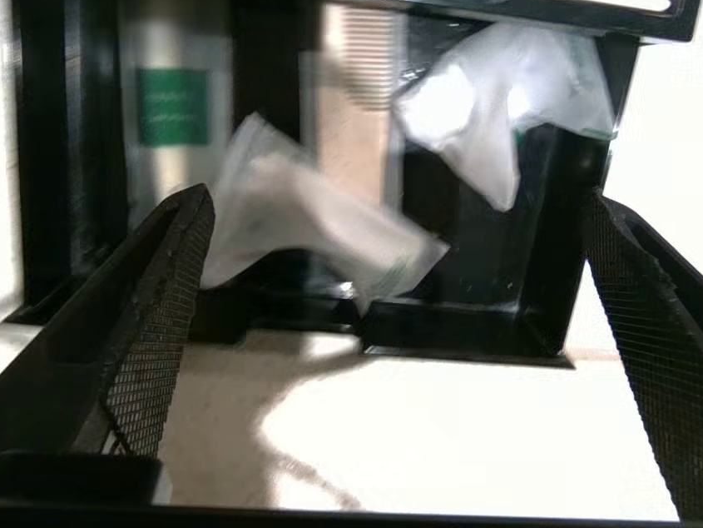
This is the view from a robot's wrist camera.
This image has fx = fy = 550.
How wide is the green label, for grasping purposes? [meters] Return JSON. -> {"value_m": 0.024}
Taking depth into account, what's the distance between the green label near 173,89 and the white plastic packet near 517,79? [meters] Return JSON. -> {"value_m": 0.123}
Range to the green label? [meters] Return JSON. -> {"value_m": 0.196}
